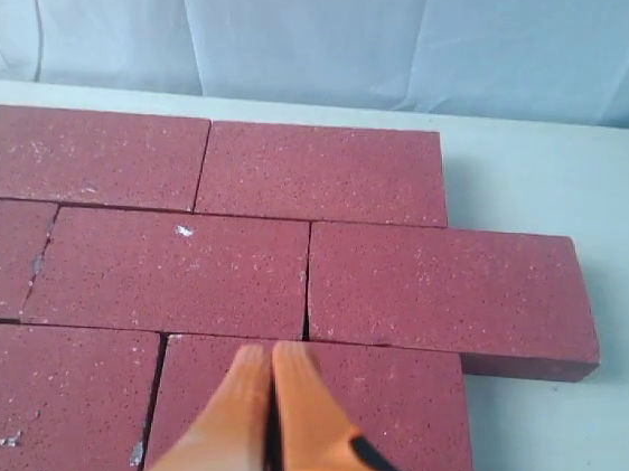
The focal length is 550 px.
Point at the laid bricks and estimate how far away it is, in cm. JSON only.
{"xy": [172, 274], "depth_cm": 49.1}
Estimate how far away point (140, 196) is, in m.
0.534
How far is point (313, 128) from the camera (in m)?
0.581
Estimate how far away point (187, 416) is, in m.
0.425
